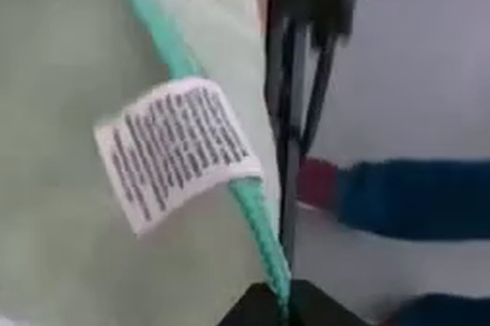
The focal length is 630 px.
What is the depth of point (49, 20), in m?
0.213
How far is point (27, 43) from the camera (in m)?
0.213
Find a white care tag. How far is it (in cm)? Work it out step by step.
Pixel: (172, 143)
Endpoints: (110, 180), (235, 118)
Size in the image = √((235 − 110)² + (180 − 118)²) = 140 px
Real size ≈ 2.5 cm
Distance = focal length × real size ÷ size in the image = 630 × 2.5 ÷ 140 = 11.2 cm
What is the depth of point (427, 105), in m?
1.471
